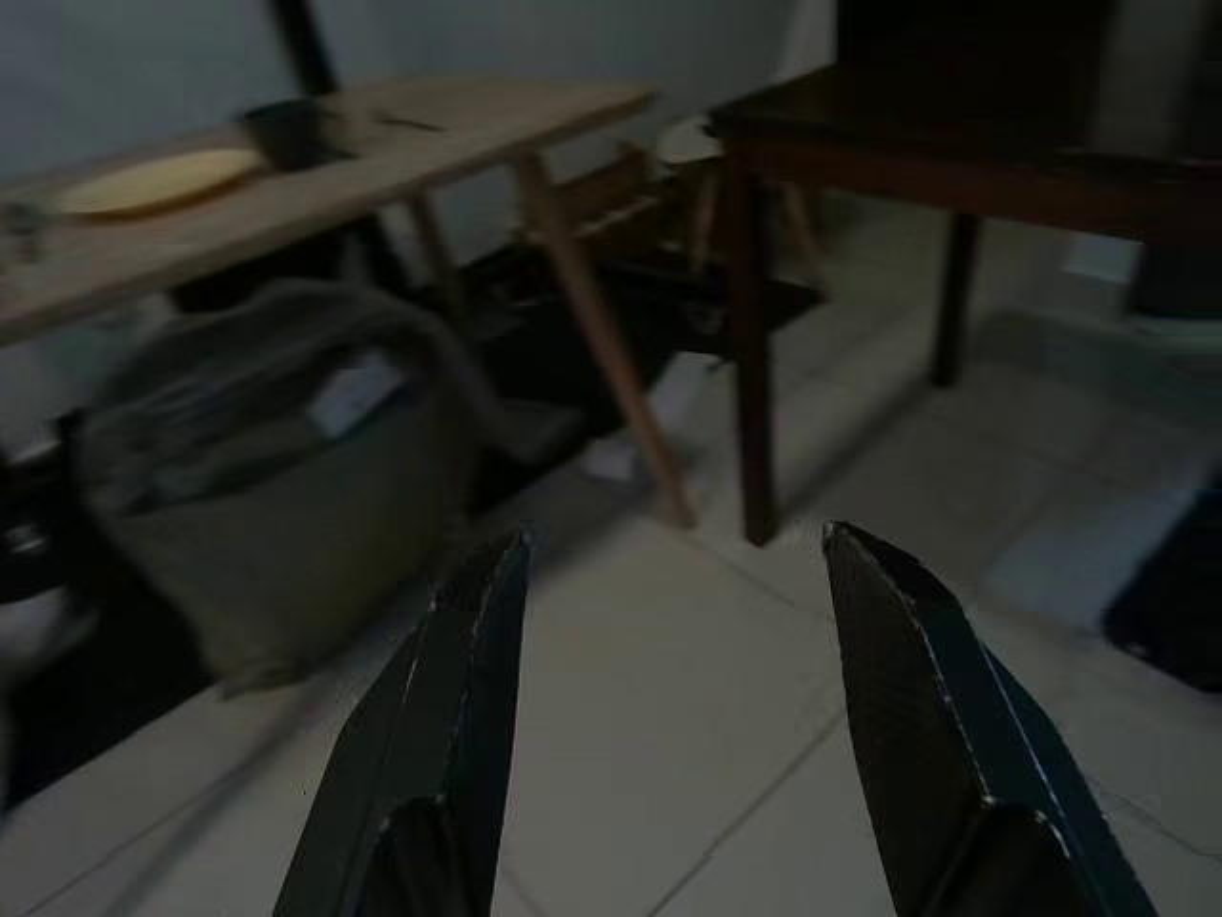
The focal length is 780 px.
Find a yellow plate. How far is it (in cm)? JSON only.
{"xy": [176, 190], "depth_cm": 87.9}
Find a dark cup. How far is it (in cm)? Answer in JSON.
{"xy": [287, 132], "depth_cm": 83.0}
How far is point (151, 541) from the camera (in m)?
0.968
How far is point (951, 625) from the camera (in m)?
0.085
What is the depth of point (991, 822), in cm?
6.8
